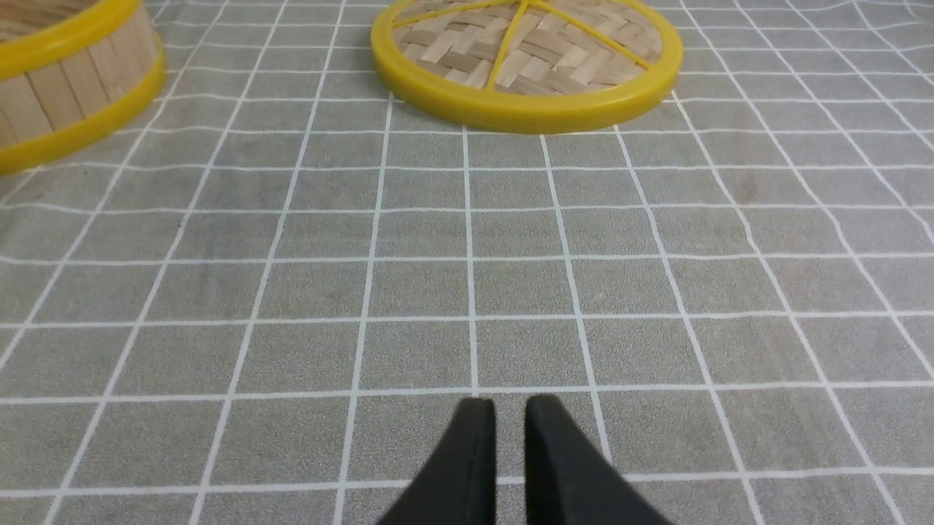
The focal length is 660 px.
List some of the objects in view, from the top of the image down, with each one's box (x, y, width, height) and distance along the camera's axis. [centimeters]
- yellow woven basket lid: [372, 0, 311, 133]; 43.4 cm
- yellow woven basket: [0, 0, 166, 174]; 37.4 cm

